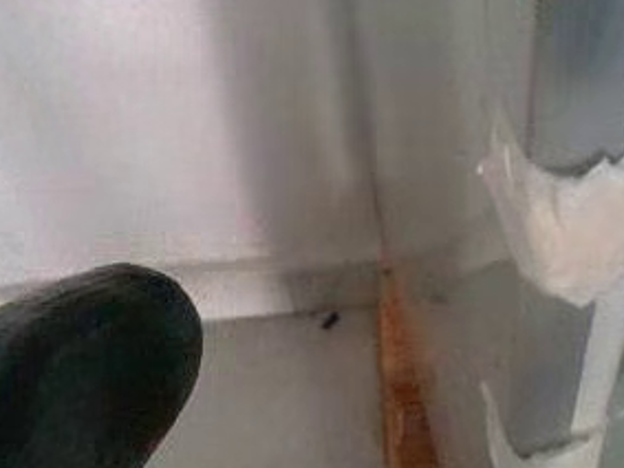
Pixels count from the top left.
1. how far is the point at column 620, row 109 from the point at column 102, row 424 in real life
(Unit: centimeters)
Around 11.0 centimeters
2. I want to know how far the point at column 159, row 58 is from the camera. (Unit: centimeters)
Around 69.6 centimeters
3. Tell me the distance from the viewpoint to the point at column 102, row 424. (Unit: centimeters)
Around 8.4 centimeters
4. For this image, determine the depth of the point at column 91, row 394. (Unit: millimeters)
Around 81 millimeters
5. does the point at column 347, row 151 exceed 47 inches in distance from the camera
Nope
